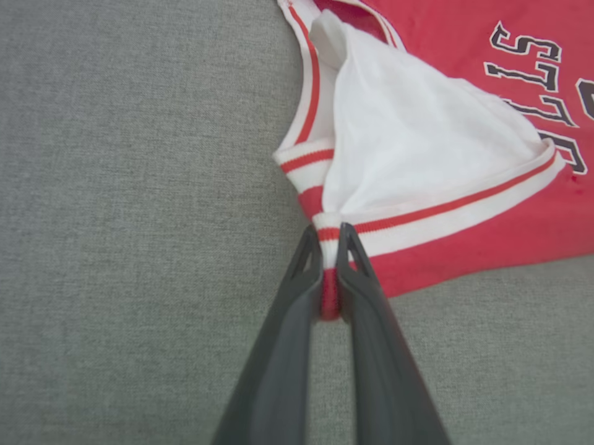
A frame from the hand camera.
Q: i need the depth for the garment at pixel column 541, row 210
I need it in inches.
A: 6.3 in
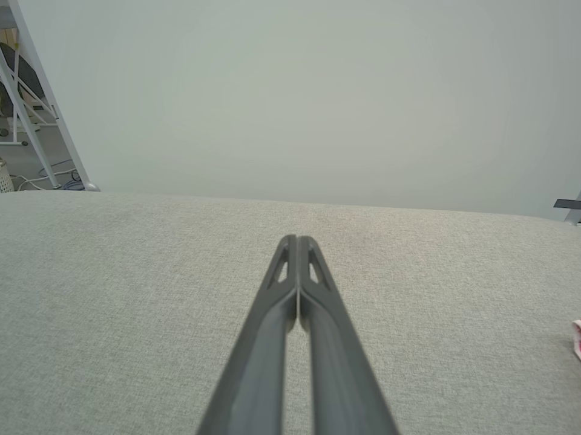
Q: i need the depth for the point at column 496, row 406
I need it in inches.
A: 8.1 in
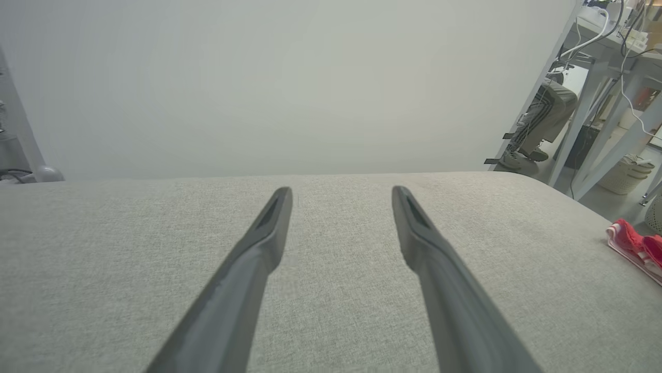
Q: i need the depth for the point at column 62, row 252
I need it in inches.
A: 8.0 in
